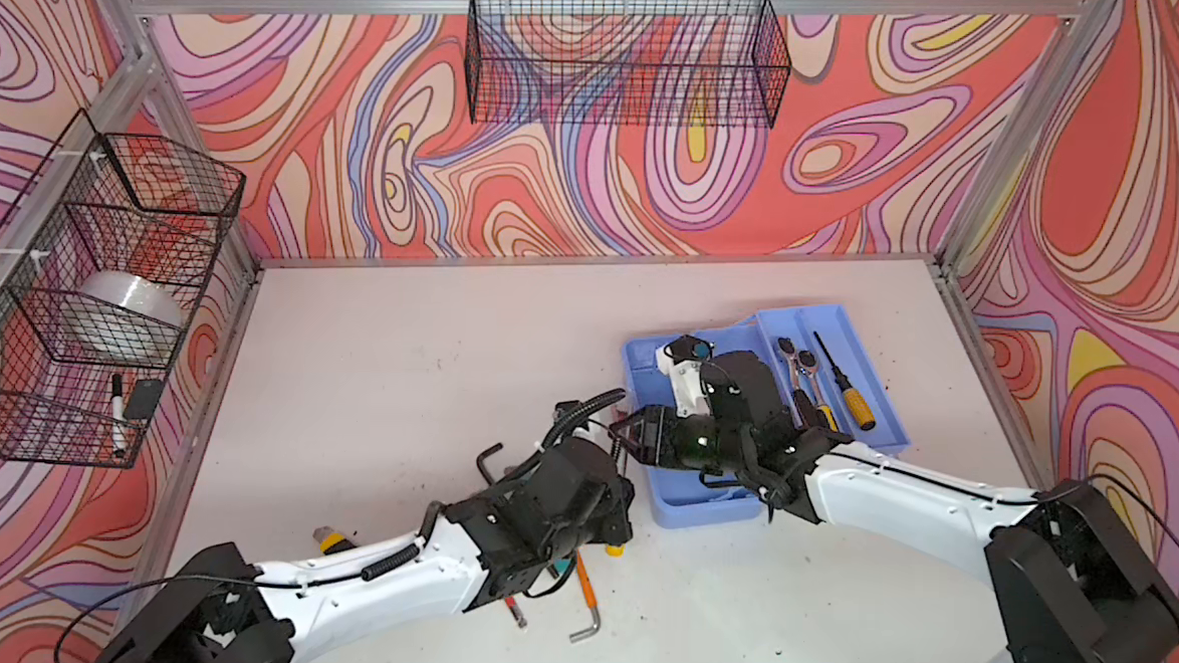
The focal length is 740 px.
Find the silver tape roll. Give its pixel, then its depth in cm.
(130, 288), 75.4 cm
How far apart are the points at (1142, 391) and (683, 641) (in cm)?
60.9
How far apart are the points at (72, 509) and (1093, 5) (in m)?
1.37
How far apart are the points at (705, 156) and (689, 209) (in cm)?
10.1
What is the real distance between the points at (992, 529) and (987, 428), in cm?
63.0
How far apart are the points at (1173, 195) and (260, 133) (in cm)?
116.6
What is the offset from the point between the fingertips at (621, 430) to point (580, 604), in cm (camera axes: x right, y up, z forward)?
-4.8, -20.5, -1.1
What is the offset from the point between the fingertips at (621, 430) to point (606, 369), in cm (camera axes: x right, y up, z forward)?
-0.7, 6.3, 21.4
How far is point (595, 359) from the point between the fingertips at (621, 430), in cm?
23.5
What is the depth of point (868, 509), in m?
0.60
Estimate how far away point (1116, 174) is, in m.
0.89
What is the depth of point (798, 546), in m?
0.92
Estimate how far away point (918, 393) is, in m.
1.08
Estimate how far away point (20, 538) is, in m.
0.76
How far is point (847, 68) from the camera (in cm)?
102.9
